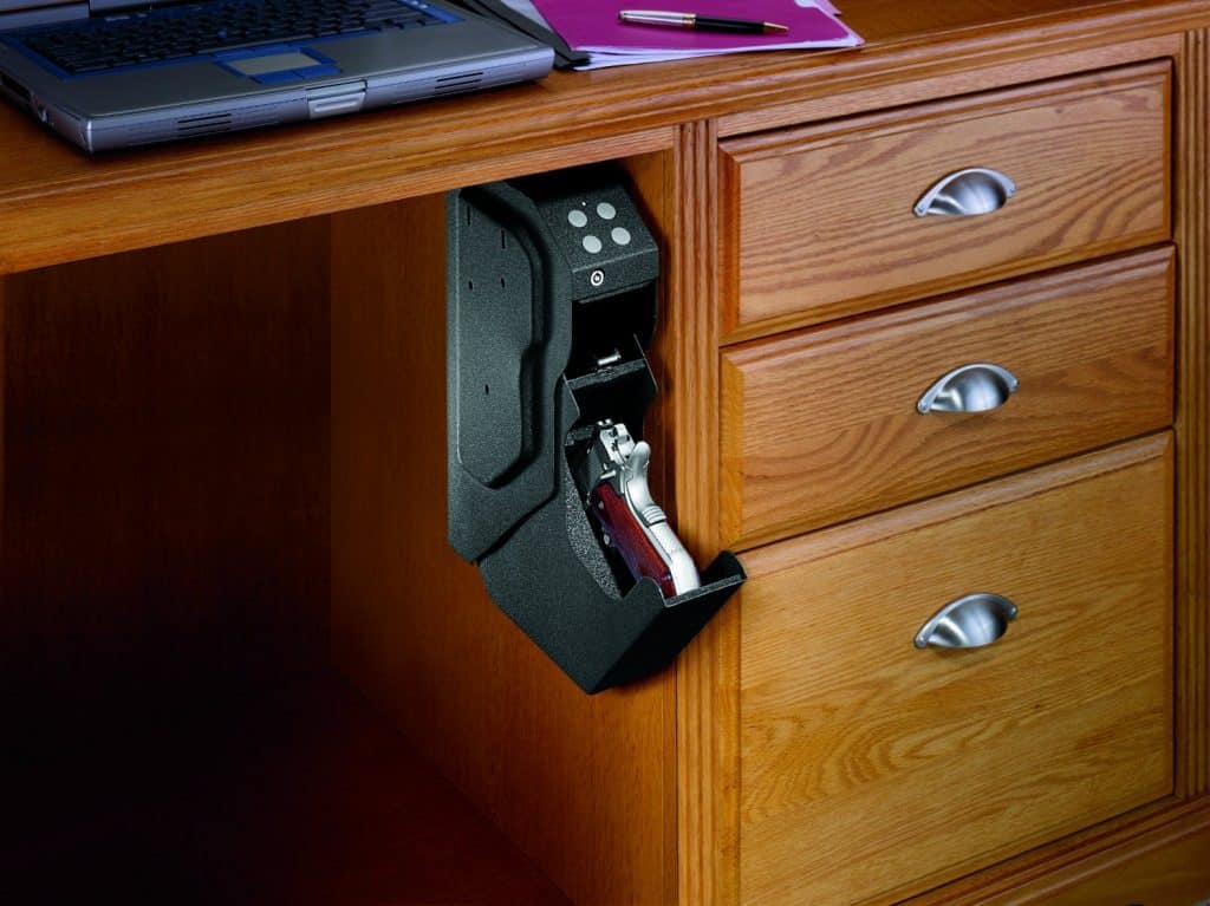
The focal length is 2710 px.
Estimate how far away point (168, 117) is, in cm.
167.4
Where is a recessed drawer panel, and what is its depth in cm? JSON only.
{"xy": [885, 367], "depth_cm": 200.7}
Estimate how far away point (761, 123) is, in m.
1.90
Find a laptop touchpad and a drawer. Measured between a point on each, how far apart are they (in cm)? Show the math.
Laptop touchpad: at (278, 64), depth: about 175.1 cm
Drawer: at (957, 717), depth: about 212.8 cm
Offset in the image plane: about 66.9 cm
Depth offset = 212.8 - 175.1 = 37.7 cm
Distance = sqrt(offset in the image plane^2 + depth offset^2) = sqrt(66.9^2 + 37.7^2) = 76.8 cm
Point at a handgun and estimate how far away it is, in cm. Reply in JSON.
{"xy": [636, 512], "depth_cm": 193.0}
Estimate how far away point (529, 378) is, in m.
1.94
